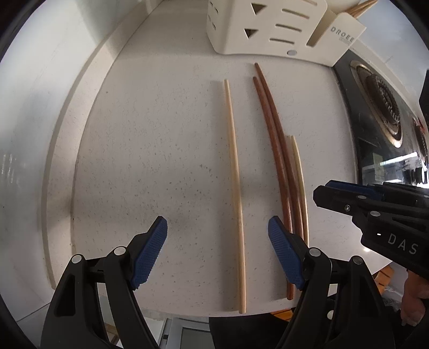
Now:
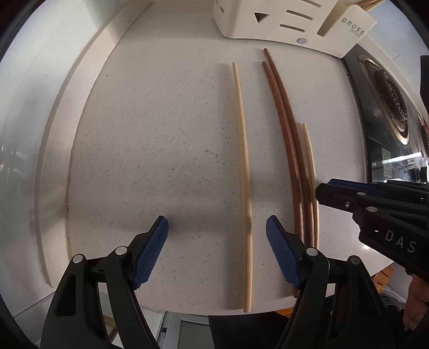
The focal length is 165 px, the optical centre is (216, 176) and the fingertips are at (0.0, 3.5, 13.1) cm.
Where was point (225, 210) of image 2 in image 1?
[218, 220]
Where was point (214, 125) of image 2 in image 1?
[208, 142]
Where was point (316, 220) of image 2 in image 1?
[306, 227]
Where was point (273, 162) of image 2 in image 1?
[262, 174]
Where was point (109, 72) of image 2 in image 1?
[108, 89]
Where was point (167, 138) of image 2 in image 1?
[164, 154]
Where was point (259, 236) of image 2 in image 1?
[251, 242]
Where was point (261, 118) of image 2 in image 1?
[251, 133]
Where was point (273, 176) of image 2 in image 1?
[263, 188]
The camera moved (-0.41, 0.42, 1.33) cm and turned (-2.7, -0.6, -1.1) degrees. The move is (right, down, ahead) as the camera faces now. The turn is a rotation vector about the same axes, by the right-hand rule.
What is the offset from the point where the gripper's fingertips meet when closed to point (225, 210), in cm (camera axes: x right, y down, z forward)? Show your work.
In image 1: (218, 220)
Lens distortion: small
With the camera's turn undone = (218, 220) rotated by (2.7, 0.6, 1.1) degrees = (219, 212)
Shift in x = 219 - 225 = -6 px, too small to triangulate
Estimated depth ≈ 12.9 cm
Right of the camera = (x - centre x) * depth / focal length = (225 - 216) * 12.9 / 165 = 0.7 cm
Down from the camera = (y - centre y) * depth / focal length = (210 - 176) * 12.9 / 165 = 2.7 cm
Offset = (right, down, depth) - fingertips = (0.7, 2.7, 12.9) - (0.0, 3.5, 13.1) = (0.7, -0.8, -0.2) cm
Between the fingers? yes
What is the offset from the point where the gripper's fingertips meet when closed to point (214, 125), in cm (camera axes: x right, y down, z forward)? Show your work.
In image 1: (208, 142)
Lens distortion: small
With the camera's turn undone = (208, 142) rotated by (2.7, 0.6, 1.1) degrees = (210, 134)
Shift in y = 134 - 125 = 9 px, too small to triangulate
Estimated depth ≈ 13.6 cm
Right of the camera ≈ -0.1 cm
Down from the camera ≈ -4.4 cm
Offset = (right, down, depth) - fingertips = (-0.1, -4.4, 13.6) - (0.0, 3.5, 13.1) = (-0.1, -7.9, 0.5) cm
Between the fingers? no
